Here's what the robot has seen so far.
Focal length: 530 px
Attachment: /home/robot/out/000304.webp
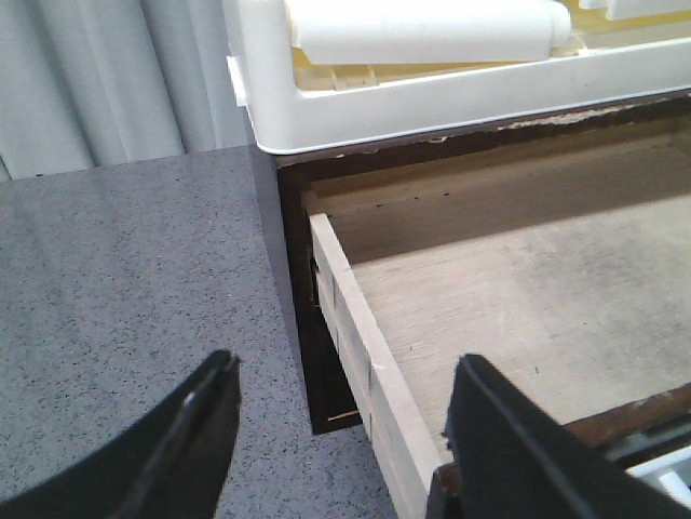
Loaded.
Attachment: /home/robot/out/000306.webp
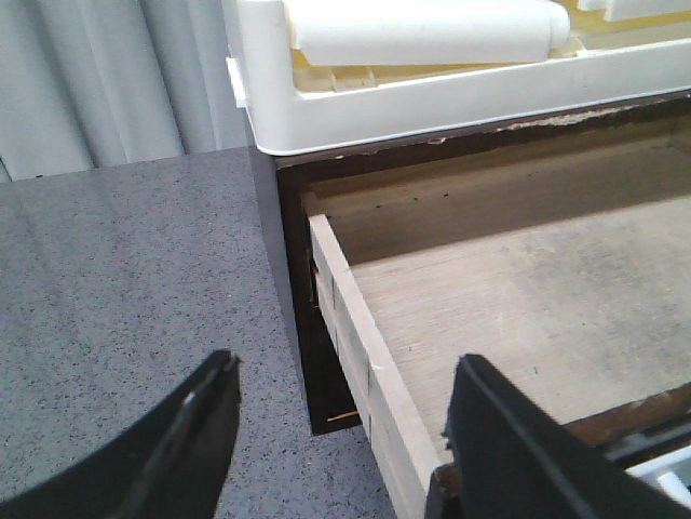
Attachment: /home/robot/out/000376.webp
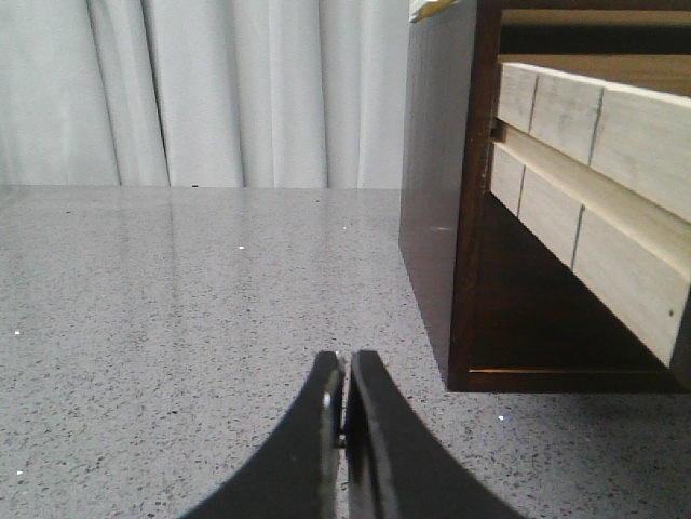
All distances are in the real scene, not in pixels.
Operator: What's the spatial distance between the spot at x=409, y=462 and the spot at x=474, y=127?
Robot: ~206 millimetres.
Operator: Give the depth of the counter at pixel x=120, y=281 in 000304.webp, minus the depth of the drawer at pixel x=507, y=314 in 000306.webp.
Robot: 234 millimetres.
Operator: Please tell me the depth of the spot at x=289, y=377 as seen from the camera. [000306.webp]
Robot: ~417 millimetres.
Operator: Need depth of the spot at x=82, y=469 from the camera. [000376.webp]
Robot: ~243 millimetres.
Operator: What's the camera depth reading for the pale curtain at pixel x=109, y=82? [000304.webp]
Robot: ~675 millimetres.
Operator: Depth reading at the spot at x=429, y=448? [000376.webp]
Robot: ~77 millimetres.
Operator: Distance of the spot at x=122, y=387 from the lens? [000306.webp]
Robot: ~418 millimetres.
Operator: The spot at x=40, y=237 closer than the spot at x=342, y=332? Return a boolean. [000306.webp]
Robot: False
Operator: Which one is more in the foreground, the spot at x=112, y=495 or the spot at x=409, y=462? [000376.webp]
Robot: The spot at x=409, y=462.
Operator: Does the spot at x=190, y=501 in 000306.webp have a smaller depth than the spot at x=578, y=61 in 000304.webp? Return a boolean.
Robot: True
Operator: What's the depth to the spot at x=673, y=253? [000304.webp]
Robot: ~329 millimetres.
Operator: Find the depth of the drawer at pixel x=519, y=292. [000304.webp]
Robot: ~305 millimetres.
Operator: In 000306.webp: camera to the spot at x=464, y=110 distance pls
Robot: ~276 millimetres.
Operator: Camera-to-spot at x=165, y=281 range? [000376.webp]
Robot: ~445 millimetres.
